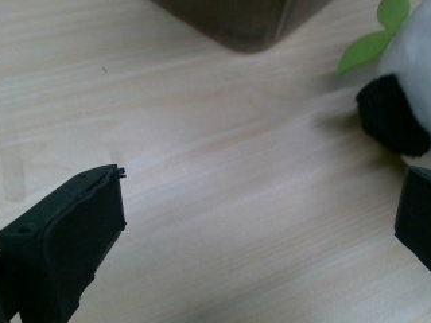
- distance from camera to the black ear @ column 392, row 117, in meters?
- about 0.128 m
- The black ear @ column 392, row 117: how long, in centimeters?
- about 3.7 cm
